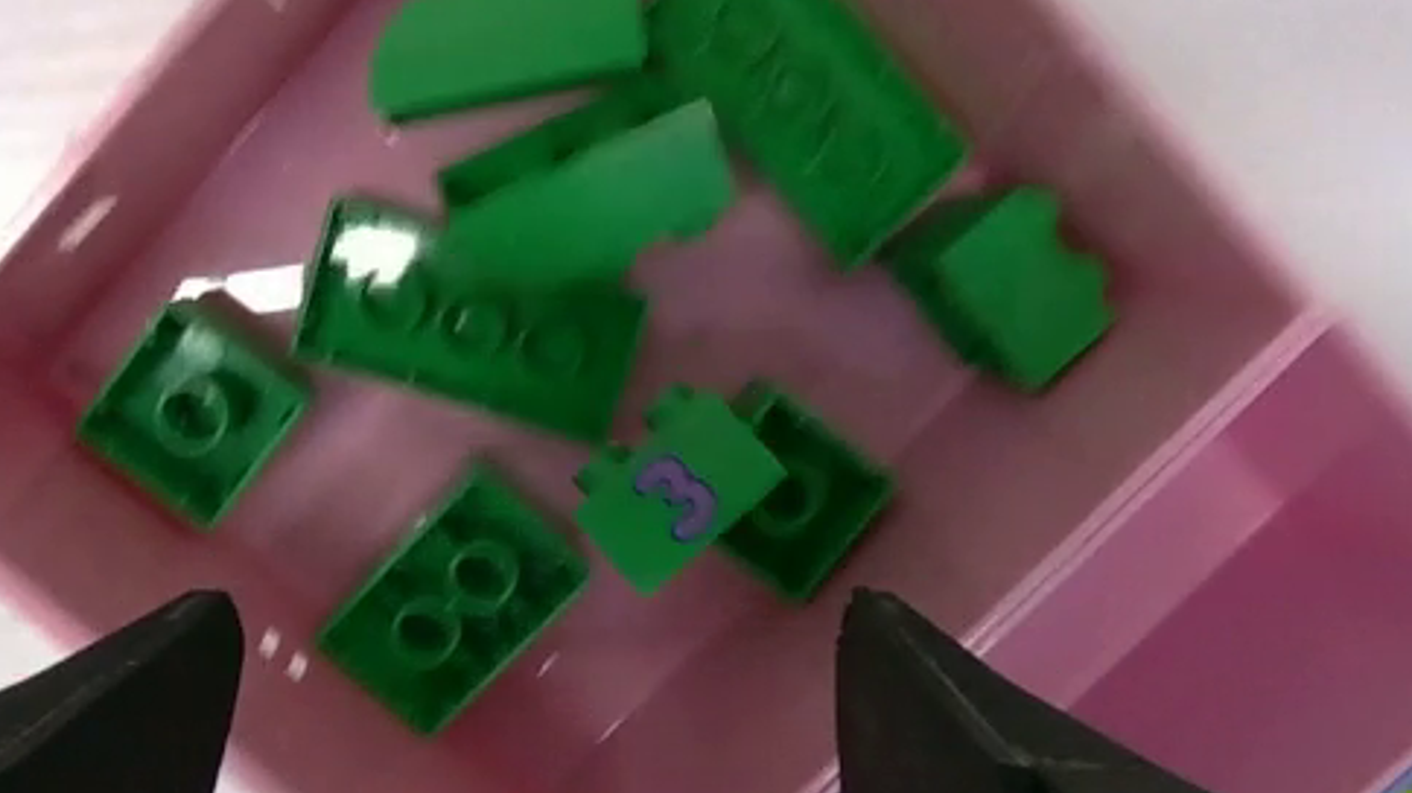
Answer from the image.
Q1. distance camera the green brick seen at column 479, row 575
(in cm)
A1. It's about 22.4 cm away.

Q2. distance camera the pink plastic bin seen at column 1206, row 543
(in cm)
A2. It's about 25.3 cm away.

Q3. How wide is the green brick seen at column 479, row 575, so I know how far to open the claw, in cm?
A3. Maybe 3.2 cm.

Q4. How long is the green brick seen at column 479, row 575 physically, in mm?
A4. It's about 48 mm long.

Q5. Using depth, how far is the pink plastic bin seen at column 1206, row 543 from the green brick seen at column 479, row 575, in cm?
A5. Around 16.3 cm.

